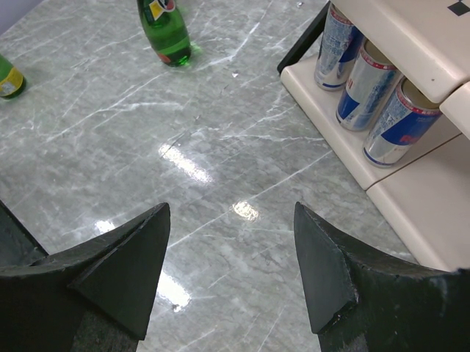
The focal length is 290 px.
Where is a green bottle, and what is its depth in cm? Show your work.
Pixel: (162, 20)
Edges: (147, 36), (184, 24)
Apparent size = √((184 - 147)² + (36 - 24)²) = 39 px
Real size ≈ 6.5 cm
Depth = focal length × real size / apparent size = 290 × 6.5 / 39 = 48.3 cm
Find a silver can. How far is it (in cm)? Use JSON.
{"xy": [341, 39], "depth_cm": 35.5}
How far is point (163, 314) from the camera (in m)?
0.383
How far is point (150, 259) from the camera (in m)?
0.118
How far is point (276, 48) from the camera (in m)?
0.518
